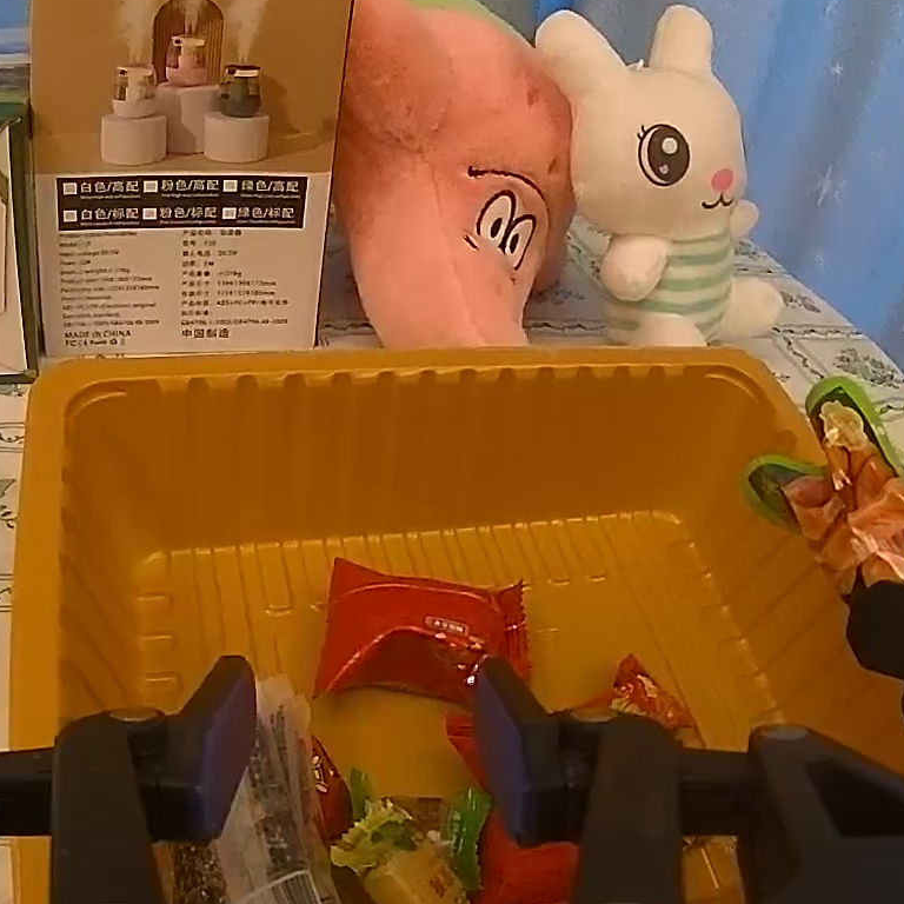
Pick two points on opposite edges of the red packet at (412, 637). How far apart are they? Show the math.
Real size: about 6.3 cm
Opposite edges: (326, 626), (528, 652)
Size in the image = sqrt((528 - 326)^2 + (652 - 626)^2) = 204 px
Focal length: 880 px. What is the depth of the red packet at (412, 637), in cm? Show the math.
Distance from the camera = focal length * real size / size in the image = 880 * 6.3 / 204 = 27.2 cm
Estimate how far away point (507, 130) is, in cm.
39.9
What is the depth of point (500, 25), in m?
0.407
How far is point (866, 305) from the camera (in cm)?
74.4
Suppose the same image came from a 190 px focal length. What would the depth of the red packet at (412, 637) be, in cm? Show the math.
Distance from the camera = focal length * real size / size in the image = 190 * 6.3 / 204 = 5.9 cm
